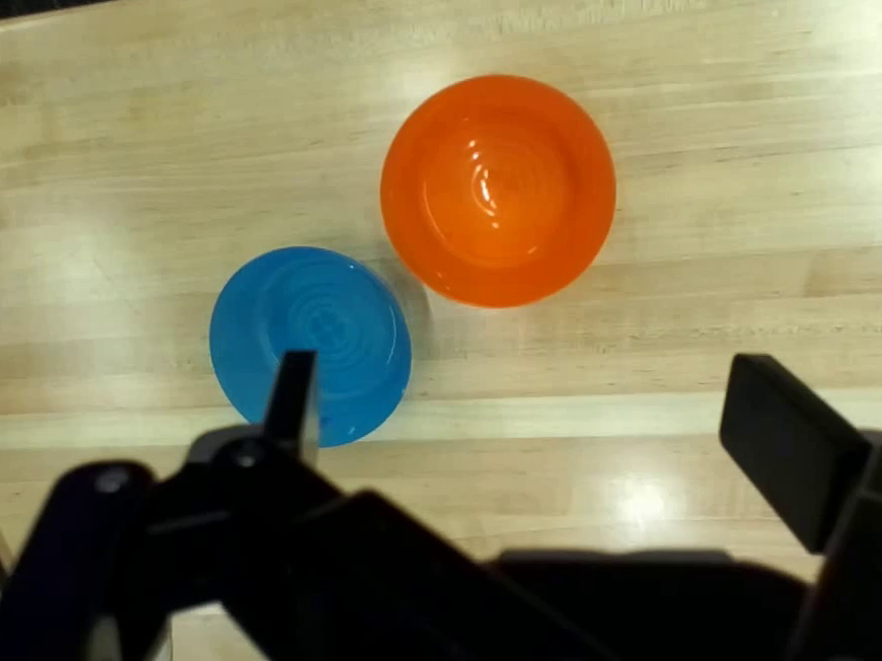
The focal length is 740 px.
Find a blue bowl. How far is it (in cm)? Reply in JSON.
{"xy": [345, 320], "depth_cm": 45.9}
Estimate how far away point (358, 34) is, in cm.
42.1
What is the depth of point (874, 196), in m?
0.390
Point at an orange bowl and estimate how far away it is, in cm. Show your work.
Position in the image: (498, 191)
Edges: (379, 191), (615, 191)
Span in pixels = 615 - 379 = 236 px
Physical span ≈ 12.7 cm
Depth = focal length * physical span / span in pixels = 740 * 12.7 / 236 = 39.8 cm
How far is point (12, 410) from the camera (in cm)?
52.9
